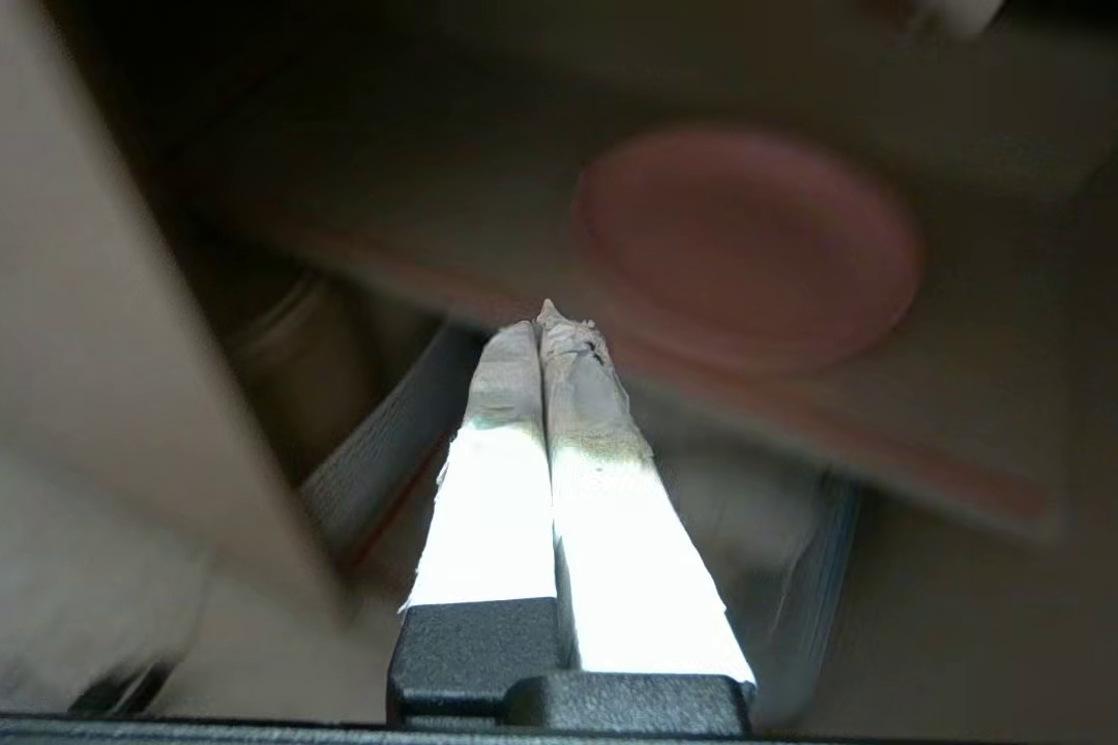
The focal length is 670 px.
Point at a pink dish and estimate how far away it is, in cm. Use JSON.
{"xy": [751, 246], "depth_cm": 42.9}
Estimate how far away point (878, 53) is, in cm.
43.5
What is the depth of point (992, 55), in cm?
40.9
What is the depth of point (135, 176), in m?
0.253
